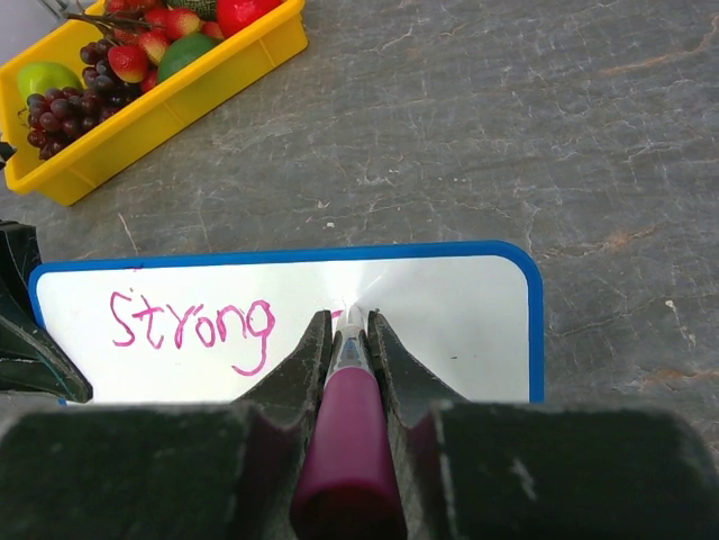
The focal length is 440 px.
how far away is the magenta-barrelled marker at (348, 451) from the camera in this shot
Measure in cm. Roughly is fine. The depth is 7 centimetres.
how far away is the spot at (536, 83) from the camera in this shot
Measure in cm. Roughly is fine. The depth is 40 centimetres.
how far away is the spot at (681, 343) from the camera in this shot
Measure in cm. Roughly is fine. The depth is 29 centimetres.
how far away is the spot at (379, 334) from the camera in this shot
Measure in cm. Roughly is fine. The depth is 12 centimetres.
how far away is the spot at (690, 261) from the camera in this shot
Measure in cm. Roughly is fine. The depth is 30 centimetres.
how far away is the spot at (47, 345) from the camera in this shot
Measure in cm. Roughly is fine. The depth is 27 centimetres.
